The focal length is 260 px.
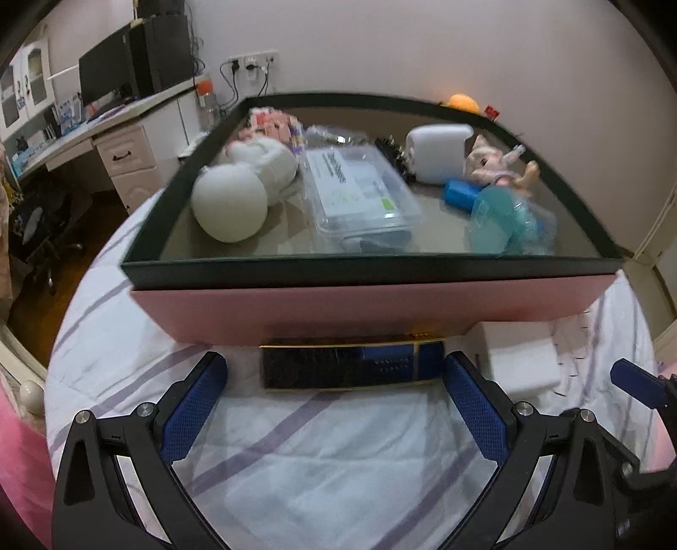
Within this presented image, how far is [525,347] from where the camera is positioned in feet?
0.32

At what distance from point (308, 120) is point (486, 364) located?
261mm

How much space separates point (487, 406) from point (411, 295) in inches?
1.89

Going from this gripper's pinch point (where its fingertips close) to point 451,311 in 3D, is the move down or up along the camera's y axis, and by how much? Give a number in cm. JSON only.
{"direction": "up", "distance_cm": 2.2}

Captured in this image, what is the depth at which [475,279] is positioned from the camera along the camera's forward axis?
8.6cm

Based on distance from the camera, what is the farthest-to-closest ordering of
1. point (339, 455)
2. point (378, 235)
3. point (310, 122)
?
point (310, 122)
point (378, 235)
point (339, 455)

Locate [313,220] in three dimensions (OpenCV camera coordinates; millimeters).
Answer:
(-9, -29, 128)

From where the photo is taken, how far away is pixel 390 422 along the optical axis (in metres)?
0.10

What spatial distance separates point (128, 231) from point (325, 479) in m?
0.22

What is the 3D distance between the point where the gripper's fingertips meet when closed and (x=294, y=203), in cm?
10.3

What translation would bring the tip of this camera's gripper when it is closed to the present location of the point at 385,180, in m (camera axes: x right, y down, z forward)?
(0.032, -0.092, 0.014)

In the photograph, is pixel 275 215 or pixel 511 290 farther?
pixel 275 215

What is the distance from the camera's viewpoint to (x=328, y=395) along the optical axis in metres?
0.10

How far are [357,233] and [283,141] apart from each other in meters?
0.10

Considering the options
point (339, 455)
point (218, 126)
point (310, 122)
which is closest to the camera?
point (339, 455)

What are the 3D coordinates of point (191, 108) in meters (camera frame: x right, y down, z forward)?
(-0.624, -0.756, 0.850)

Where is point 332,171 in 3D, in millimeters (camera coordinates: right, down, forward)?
(0, -64, 147)

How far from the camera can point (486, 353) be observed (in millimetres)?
98

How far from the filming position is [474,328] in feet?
0.37

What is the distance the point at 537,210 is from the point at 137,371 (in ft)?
0.79

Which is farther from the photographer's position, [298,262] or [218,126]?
[218,126]

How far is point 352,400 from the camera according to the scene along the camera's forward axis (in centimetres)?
10.3

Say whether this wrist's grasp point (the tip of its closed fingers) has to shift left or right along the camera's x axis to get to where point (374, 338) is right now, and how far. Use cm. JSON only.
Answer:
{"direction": "right", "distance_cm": 1.8}

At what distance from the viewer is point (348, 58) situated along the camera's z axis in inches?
32.72

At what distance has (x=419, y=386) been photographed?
0.349 feet

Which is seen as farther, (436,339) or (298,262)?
(436,339)

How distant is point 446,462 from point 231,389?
0.329 feet
